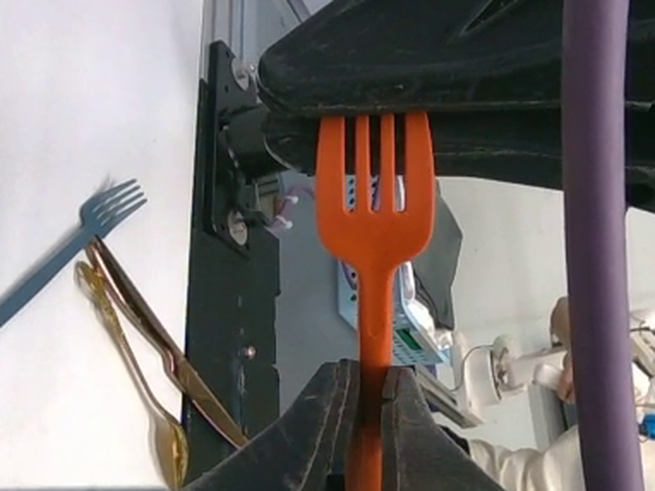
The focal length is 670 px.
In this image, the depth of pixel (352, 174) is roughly 0.136m.
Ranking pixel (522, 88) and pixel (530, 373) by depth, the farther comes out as pixel (530, 373).
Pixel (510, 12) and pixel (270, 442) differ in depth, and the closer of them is pixel (270, 442).
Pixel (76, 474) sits 0.364m from the camera.
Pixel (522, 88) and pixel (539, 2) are 0.024m apart.
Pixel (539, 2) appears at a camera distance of 0.134m.
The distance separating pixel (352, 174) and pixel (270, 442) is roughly 0.060m.
